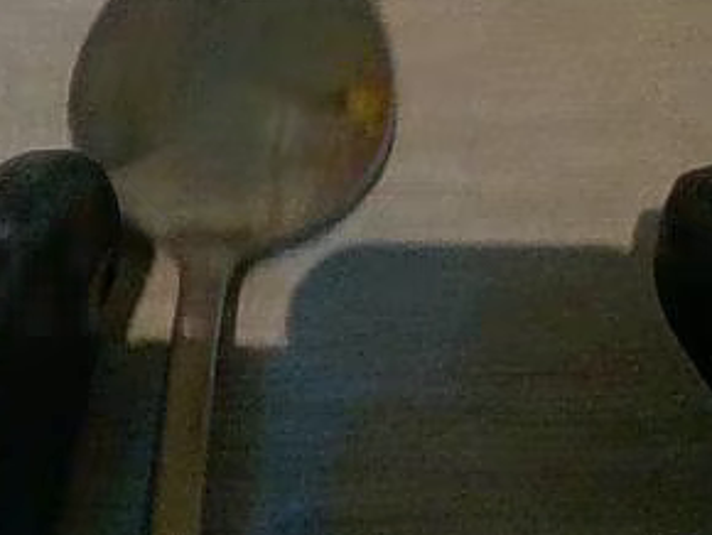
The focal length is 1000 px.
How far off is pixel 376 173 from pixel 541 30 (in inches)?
1.65

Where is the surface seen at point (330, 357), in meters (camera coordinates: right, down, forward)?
(-0.003, 0.009, 0.107)

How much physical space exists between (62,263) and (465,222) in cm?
5.3

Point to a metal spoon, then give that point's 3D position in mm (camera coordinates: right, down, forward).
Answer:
(234, 79), at (-16, -24, 124)

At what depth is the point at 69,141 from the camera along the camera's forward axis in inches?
4.74

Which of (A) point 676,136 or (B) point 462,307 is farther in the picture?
(A) point 676,136

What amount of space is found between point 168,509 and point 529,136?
67mm

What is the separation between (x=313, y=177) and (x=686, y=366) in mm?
46

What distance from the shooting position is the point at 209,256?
108 millimetres

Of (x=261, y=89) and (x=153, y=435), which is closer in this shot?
(x=153, y=435)

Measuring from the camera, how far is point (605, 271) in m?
0.12

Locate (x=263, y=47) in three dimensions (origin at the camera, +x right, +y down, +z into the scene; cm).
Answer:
(-1.2, -2.9, 12.8)

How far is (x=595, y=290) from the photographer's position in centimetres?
11.4

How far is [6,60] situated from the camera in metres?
0.13

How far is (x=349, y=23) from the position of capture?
0.13 meters

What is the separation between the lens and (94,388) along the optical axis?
0.325ft

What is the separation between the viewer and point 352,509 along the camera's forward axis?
98 millimetres
